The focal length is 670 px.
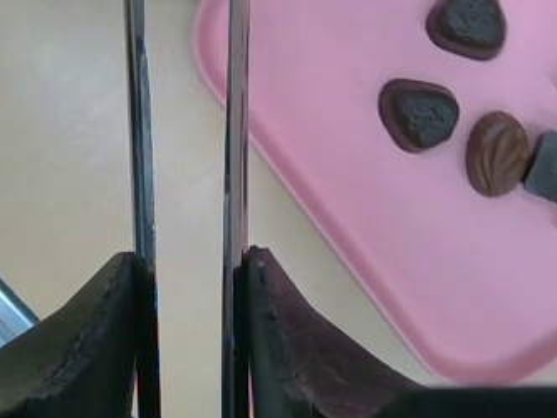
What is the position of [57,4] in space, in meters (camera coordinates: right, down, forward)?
(-0.100, -0.093, 0.289)

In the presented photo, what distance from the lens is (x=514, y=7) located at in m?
0.279

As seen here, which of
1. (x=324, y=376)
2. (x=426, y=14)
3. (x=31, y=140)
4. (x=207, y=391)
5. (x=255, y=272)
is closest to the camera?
(x=324, y=376)

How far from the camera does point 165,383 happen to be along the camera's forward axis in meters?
0.322

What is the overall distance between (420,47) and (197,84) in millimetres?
97

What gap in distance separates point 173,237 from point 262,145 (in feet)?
0.200

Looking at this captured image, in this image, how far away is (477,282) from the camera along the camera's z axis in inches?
11.89

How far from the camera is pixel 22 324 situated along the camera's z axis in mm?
322

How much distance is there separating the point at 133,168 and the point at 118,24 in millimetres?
65

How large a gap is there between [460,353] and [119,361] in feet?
0.767

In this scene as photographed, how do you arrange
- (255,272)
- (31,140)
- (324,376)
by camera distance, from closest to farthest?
(324,376) < (255,272) < (31,140)

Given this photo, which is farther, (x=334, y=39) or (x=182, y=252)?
(x=182, y=252)

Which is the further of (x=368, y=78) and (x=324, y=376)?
(x=368, y=78)

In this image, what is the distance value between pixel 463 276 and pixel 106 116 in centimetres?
17.5

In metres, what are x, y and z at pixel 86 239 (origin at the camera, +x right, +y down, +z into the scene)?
(-0.092, 0.014, 0.310)

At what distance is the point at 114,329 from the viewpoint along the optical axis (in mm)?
101

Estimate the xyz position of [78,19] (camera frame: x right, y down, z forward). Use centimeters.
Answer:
(-9.1, -8.6, 28.9)

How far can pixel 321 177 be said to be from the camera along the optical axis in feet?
0.974

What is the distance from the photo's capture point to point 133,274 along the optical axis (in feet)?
0.410

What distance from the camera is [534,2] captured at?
0.912 feet

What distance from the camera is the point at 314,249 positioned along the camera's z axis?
30.5 cm

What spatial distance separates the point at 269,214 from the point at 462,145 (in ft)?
0.290

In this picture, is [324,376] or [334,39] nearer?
[324,376]
